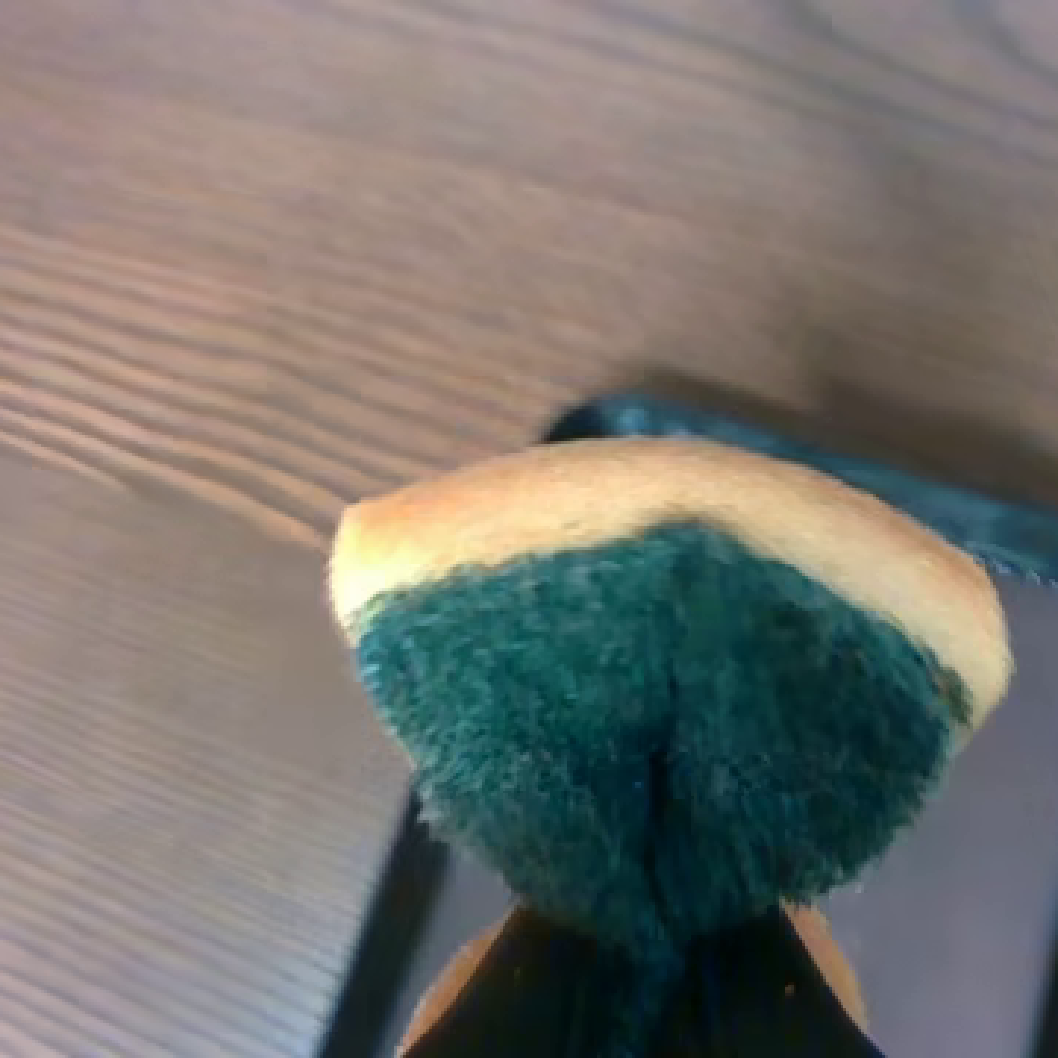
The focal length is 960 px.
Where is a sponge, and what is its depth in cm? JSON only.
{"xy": [680, 645], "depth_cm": 7.5}
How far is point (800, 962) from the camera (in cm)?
6.5
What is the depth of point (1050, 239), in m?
0.31
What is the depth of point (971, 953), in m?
0.27
